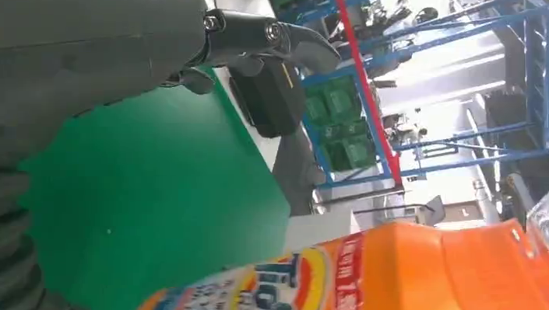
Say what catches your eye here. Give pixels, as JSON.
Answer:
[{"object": "held bottle", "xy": [396, 283]}]

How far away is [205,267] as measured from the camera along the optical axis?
0.554 metres

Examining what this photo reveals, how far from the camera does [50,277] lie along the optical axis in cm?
33.4

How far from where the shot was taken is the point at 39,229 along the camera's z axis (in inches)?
13.12

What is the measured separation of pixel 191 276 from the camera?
52.1 cm

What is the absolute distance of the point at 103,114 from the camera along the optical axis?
1.420ft

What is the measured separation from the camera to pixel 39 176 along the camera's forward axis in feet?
1.125

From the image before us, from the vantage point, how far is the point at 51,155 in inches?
14.12

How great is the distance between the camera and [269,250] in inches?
29.87
